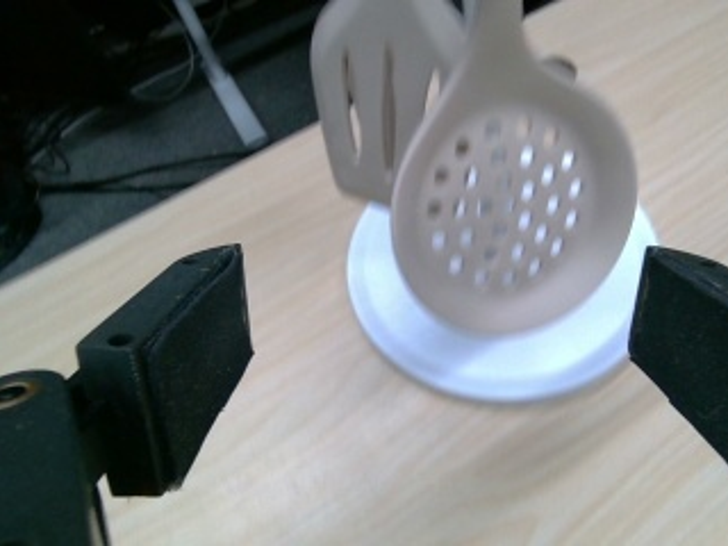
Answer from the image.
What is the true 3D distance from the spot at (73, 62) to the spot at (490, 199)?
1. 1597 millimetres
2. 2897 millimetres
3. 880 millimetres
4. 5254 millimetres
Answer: 1
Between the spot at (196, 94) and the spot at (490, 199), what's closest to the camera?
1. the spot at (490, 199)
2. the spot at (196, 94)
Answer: 1
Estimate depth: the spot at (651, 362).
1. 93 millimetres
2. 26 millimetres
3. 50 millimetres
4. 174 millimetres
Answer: 1
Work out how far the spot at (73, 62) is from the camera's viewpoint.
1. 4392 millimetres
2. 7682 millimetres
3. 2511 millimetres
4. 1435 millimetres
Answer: 4
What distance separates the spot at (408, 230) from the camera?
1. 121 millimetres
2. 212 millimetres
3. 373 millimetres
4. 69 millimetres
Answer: 2
